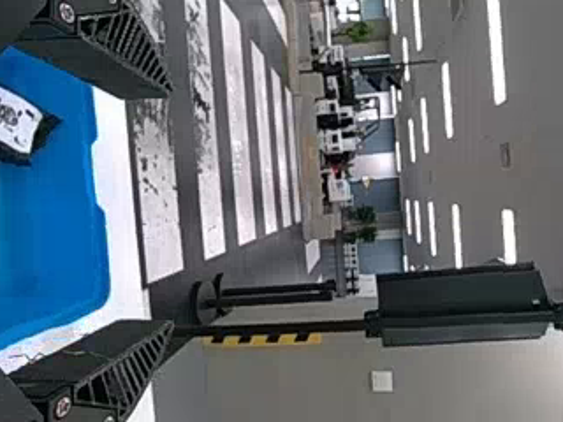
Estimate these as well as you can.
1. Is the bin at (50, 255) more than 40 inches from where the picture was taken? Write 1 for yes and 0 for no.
0
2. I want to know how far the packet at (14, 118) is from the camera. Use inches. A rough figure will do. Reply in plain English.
From the viewpoint of this photo, the packet at (14, 118) is 16 inches away.
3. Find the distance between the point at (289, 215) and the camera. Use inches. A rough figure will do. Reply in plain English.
The depth of the point at (289, 215) is 228 inches.
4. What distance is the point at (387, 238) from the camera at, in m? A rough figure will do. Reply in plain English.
Measured from the camera, the point at (387, 238) is 12.96 metres away.
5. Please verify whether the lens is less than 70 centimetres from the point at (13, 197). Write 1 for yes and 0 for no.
1
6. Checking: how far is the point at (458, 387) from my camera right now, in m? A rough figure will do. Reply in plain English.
The point at (458, 387) lies at roughly 2.26 metres from the camera.
